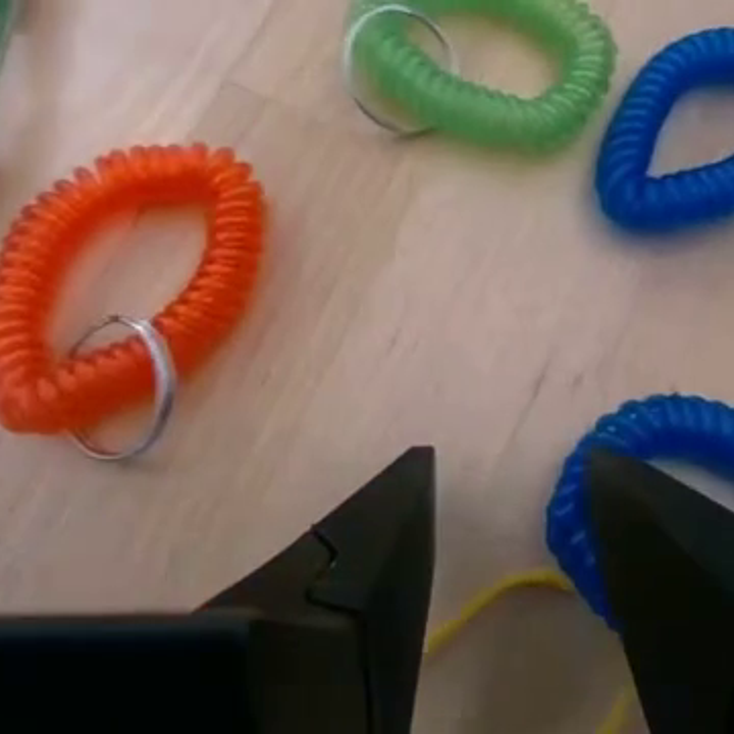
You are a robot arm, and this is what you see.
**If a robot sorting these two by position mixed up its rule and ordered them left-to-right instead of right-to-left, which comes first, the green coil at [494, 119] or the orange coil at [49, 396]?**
the orange coil

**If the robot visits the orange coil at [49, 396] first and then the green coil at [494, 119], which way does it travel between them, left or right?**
right

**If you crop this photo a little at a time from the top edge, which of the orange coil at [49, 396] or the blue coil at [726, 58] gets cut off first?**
the blue coil

